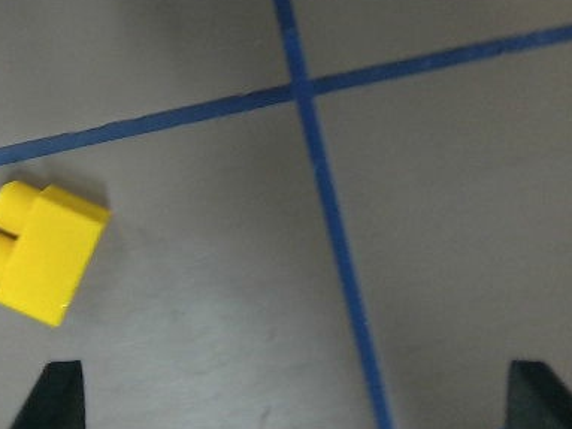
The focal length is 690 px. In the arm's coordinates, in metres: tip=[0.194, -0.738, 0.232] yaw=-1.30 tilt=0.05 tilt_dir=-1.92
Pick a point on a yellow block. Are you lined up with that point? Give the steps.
Yellow block: at (35, 259)
Where the gripper would land: (252, 170)
Offset right in the picture ≈ -0.117 m
Offset up in the picture ≈ -0.040 m
Picture right, in the arm's axes = (cos(yaw), sin(yaw)) = (cos(-1.30), sin(-1.30)) = (0.267, -0.964)
Picture up, in the arm's axes = (-sin(yaw), cos(yaw)) = (0.964, 0.267)
Move = offset right * picture right + offset up * picture up = -0.117 * (0.267, -0.964) + (-0.040) * (0.964, 0.267) = (-0.070, 0.102) m
Target = tip + move = (0.194, -0.738) + (-0.070, 0.102) = (0.124, -0.636) m
Distance to move = sqrt((-0.070)^2 + 0.102^2) = 0.124 m
Lined up (within 0.02 m)? 0.124 >= 0.02, so no
